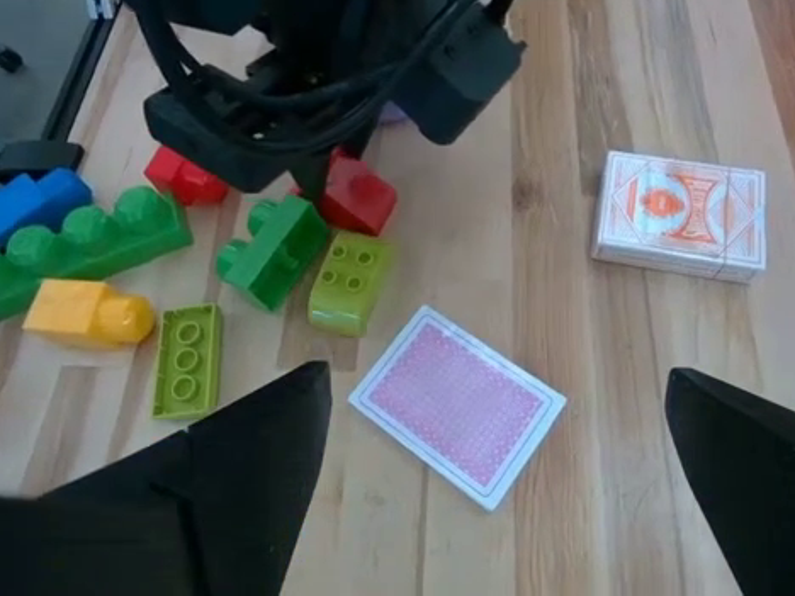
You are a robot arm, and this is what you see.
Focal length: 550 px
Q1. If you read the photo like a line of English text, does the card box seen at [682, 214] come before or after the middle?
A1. After

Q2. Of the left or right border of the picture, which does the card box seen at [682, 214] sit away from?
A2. Left

